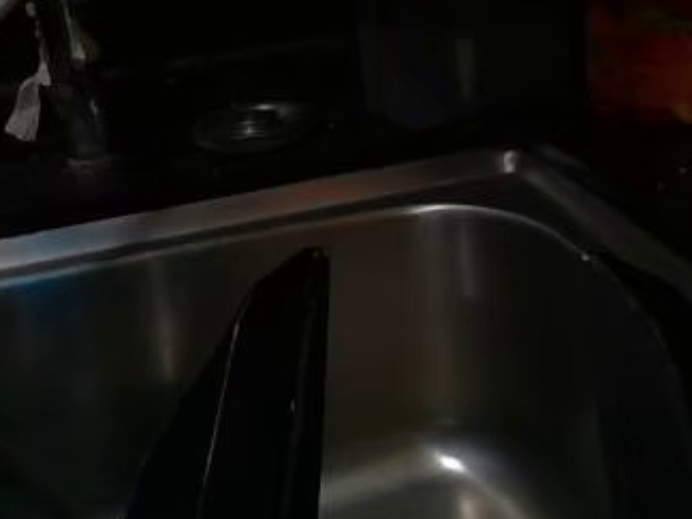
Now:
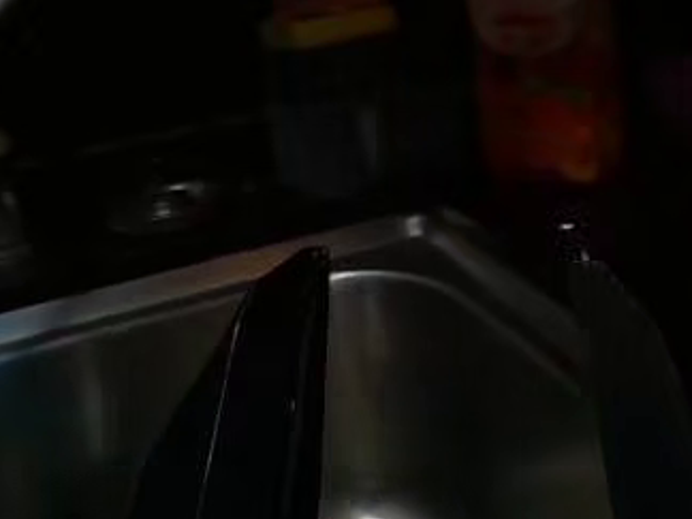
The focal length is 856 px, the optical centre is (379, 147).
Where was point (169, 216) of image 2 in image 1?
[255, 136]
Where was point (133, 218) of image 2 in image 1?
[219, 135]
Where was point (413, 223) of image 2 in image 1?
[507, 158]
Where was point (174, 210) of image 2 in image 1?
[259, 129]
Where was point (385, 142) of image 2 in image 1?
[483, 72]
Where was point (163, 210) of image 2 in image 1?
[249, 129]
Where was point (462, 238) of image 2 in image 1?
[562, 177]
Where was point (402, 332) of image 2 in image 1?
[493, 270]
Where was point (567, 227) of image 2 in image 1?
[679, 172]
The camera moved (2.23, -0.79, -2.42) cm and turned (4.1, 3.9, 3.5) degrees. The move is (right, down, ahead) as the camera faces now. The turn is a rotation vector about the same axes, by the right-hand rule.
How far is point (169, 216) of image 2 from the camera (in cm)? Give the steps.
In image 1: (255, 136)
Lens distortion: small
With the camera's turn undone = (255, 136) rotated by (-4.1, -3.9, -3.5) degrees = (196, 207)
Parallax in x = 196 - 169 = 27 px
Pixels from centre = 196 - 379 = -183 px
Depth = (focal length · move right - pixels from centre · move ahead) / parallax = (856 · 2.23 - (-183) · (-2.42)) / 27 = (1908.88 - 442.86) / 27 = 1466.02 / 27 = 54.3 cm
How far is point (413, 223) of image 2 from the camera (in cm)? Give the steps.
In image 1: (507, 158)
Lens distortion: small
With the camera's turn undone = (507, 158) rotated by (-4.1, -3.9, -3.5) degrees = (451, 213)
Parallax in x = 451 - 413 = 38 px
Pixels from centre = 451 - 379 = 72 px
Depth = (focal length · move right - pixels from centre · move ahead) / parallax = (856 · 2.23 - 72 · (-2.42)) / 38 = (1908.88 - (-174.24)) / 38 = 2083.12 / 38 = 54.8 cm
